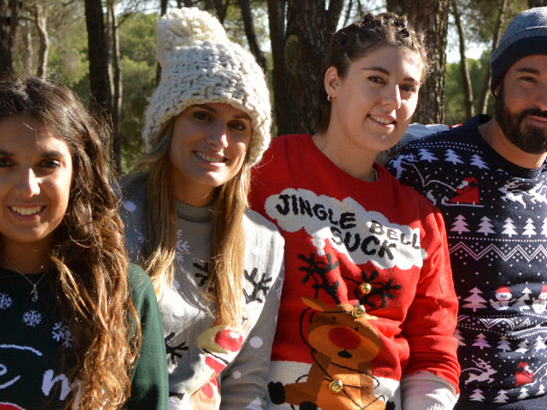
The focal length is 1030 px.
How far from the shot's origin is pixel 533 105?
3209 mm

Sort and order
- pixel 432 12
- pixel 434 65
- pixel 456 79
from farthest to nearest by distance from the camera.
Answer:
pixel 456 79 > pixel 432 12 > pixel 434 65

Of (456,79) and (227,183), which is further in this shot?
(456,79)

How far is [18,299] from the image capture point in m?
2.46

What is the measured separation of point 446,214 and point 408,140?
1.43 feet

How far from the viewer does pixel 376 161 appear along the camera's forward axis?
3466 mm

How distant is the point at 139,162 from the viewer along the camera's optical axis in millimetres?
2894

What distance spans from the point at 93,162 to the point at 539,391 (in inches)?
62.4

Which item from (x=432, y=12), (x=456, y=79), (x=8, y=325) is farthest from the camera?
(x=456, y=79)

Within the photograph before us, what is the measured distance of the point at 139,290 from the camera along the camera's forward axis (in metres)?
2.56

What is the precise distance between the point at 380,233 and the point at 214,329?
0.57 meters

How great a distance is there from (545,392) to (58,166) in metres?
1.71

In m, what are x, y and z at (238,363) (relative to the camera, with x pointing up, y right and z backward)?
(-0.44, -0.10, -2.92)

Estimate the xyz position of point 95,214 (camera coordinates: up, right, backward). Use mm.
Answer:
(-24, -420, -2557)

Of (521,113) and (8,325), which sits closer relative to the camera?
(8,325)

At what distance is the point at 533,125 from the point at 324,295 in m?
0.88

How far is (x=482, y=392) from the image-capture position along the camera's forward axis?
3186mm

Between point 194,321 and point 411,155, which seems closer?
point 194,321

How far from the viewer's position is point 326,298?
116 inches

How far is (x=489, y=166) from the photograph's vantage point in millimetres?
3308

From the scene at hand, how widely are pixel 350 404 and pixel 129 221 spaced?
796 millimetres

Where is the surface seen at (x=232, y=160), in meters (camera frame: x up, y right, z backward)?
(0.12, -0.11, -2.79)

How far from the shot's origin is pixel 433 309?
3.05m
